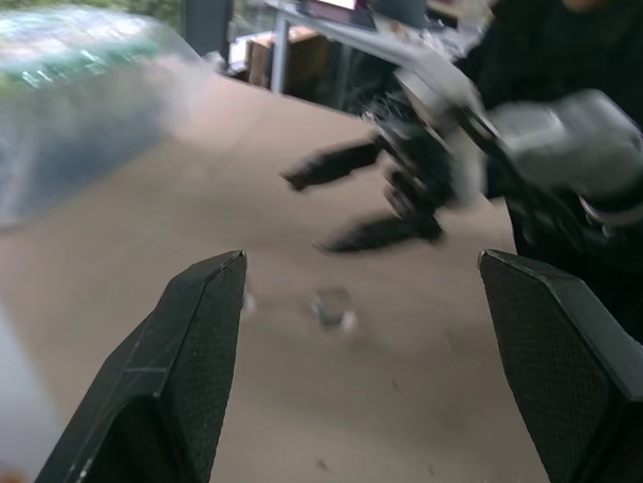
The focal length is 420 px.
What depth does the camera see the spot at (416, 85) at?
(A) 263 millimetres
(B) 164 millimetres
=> (A) 263 millimetres
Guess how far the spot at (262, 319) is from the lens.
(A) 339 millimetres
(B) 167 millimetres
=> (A) 339 millimetres
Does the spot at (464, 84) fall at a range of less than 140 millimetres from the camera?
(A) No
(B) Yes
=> (A) No
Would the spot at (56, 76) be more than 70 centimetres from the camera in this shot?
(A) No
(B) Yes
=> (A) No
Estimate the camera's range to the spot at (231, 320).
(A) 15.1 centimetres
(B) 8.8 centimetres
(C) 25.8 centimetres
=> (B) 8.8 centimetres
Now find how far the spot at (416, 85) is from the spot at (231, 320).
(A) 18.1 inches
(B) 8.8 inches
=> (B) 8.8 inches
